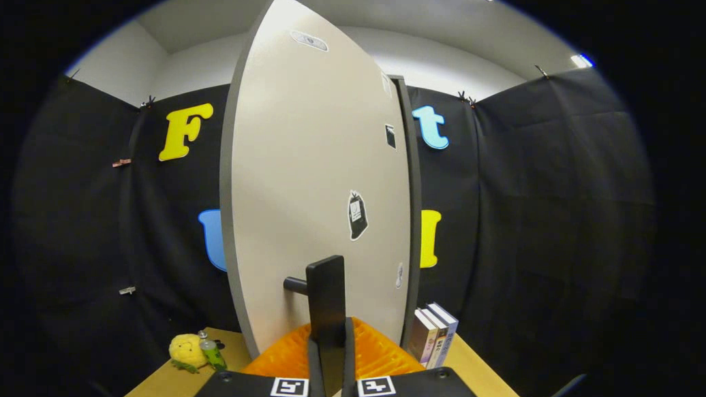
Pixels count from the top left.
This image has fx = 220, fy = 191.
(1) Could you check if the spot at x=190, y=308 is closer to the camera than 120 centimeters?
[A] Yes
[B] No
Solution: [A] Yes
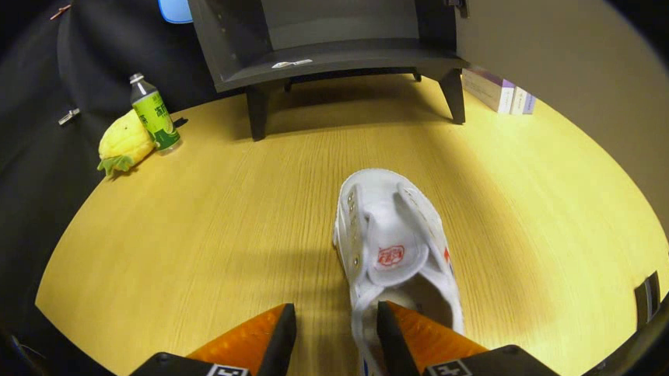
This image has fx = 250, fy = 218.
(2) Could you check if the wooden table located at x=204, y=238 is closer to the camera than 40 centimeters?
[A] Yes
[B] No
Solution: [A] Yes
